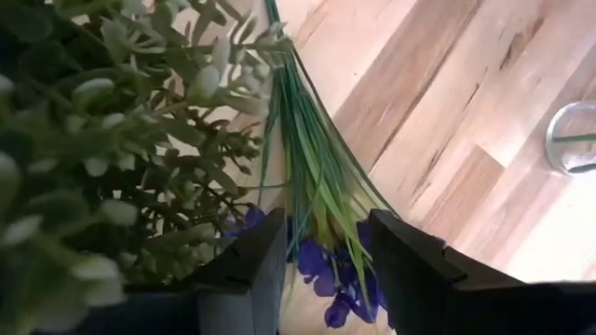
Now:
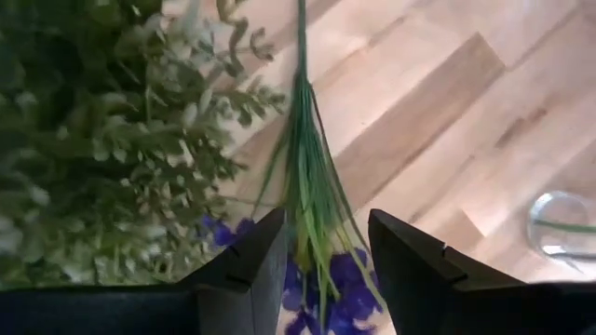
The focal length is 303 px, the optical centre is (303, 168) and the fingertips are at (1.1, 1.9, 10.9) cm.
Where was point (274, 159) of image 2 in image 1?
[268, 135]
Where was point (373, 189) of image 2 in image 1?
[383, 142]
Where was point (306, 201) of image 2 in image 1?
[317, 173]
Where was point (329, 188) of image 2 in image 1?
[336, 151]
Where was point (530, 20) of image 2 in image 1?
out of view
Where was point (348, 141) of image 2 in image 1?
[344, 96]
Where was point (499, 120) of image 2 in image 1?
[497, 39]
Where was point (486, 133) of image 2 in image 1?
[486, 56]
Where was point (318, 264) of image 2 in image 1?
[346, 237]
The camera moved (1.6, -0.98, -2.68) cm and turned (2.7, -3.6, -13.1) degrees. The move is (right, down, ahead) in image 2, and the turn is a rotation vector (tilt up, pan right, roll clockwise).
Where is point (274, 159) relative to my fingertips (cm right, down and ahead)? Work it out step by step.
Match in image 1: (268, 135)
Lens distortion: small
With the camera's turn undone = (268, 135) rotated by (-2.7, 3.6, 13.1) degrees = (294, 145)
Shift in x = 294 − 274 = 20 px
Pixels from centre = 294 − 303 = -9 px
Depth = (focal length × move right − pixels from centre × move ahead) / shift = (303 × 1.6 − (-9) × (-2.68)) / 20 = (484.8 − 24.12) / 20 = 460.68 / 20 = 23.0 cm
Right of the camera = (x − centre x) × depth / focal length = (274 − 303) × 23.0 / 303 = -2.2 cm
Down from the camera = (y − centre y) × depth / focal length = (159 − 168) × 23.0 / 303 = -0.7 cm
Offset = (right, down, depth) − fingertips = (-2.2, -0.7, 23.0) − (1.1, 1.9, 10.9) = (-3.3, -2.6, 12.1) cm
If I closed now, would that point be between the fingertips? no
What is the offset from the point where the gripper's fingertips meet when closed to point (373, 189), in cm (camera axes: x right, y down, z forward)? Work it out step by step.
Match in image 1: (383, 142)
Lens distortion: small
With the camera's turn undone = (383, 142) rotated by (-2.7, 3.6, 13.1) degrees = (406, 177)
Shift in x = 406 − 373 = 33 px
Pixels from centre = 406 − 303 = 103 px
Depth = (focal length × move right − pixels from centre × move ahead) / shift = (303 × 1.6 − 103 × (-2.68)) / 33 = (484.8 − (-276.04)) / 33 = 760.84 / 33 = 23.1 cm
Right of the camera = (x − centre x) × depth / focal length = (373 − 303) × 23.1 / 303 = 5.3 cm
Down from the camera = (y − centre y) × depth / focal length = (189 − 168) × 23.1 / 303 = 1.6 cm
Offset = (right, down, depth) − fingertips = (5.3, 1.6, 23.1) − (1.1, 1.9, 10.9) = (4.2, -0.3, 12.2) cm
If I closed now, would that point be between the fingertips? no
